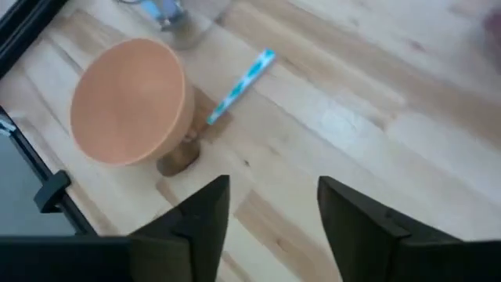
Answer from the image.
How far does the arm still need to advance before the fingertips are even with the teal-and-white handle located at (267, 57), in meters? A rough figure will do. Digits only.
0.24

